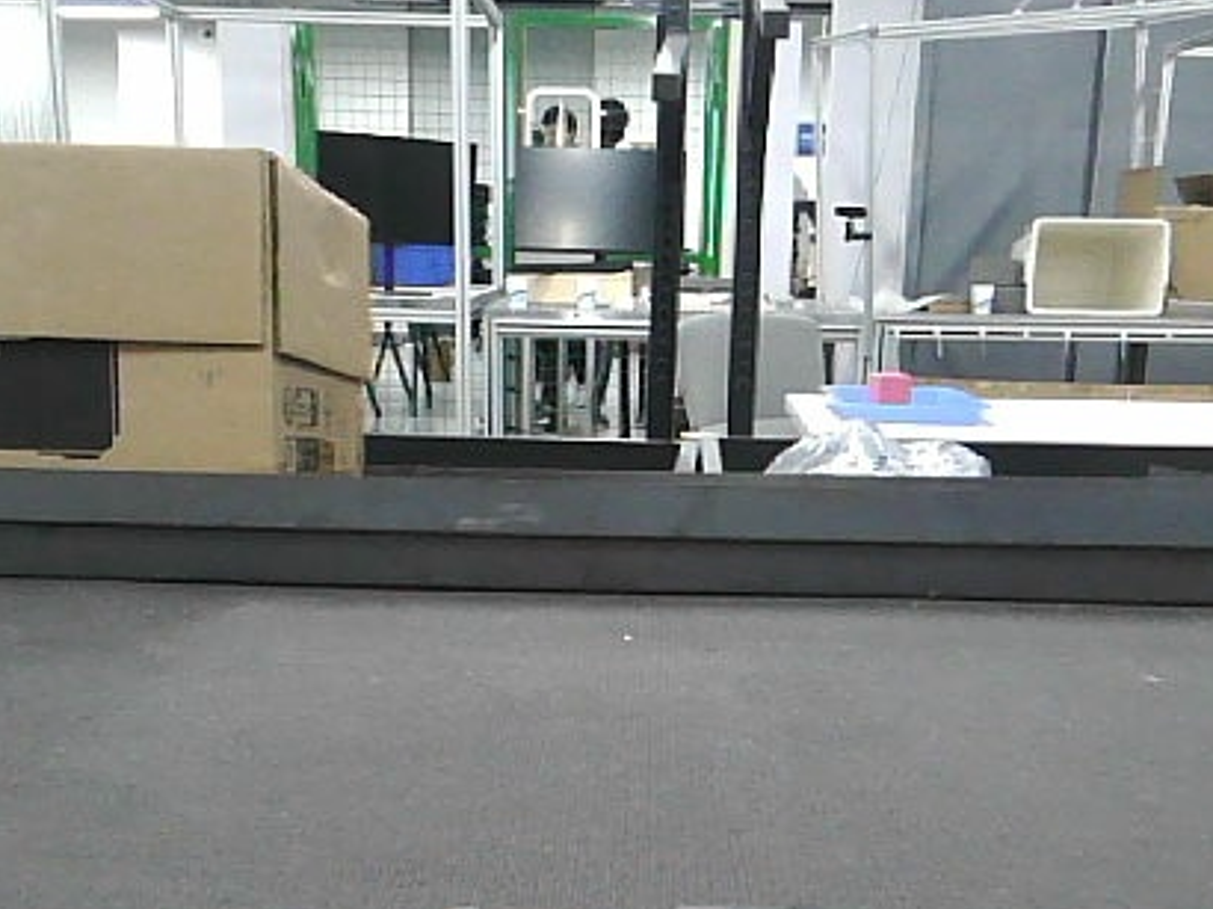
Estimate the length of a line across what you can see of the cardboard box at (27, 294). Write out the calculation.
True size ≈ 20.7 cm
Edges: (23, 464), (32, 145)
Apparent size = √((32 − 23)² + (464 − 145)²) = 319 px
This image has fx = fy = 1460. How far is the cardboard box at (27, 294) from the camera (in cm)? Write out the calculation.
Depth = focal length × true size ÷ apparent size = 1460 × 20.7 ÷ 319 = 94.7 cm
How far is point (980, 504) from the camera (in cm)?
94.0
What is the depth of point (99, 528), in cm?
97.9
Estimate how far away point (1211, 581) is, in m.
0.951
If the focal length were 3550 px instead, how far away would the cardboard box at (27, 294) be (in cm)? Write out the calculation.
Depth = focal length × true size ÷ apparent size = 3550 × 20.7 ÷ 319 = 230.4 cm
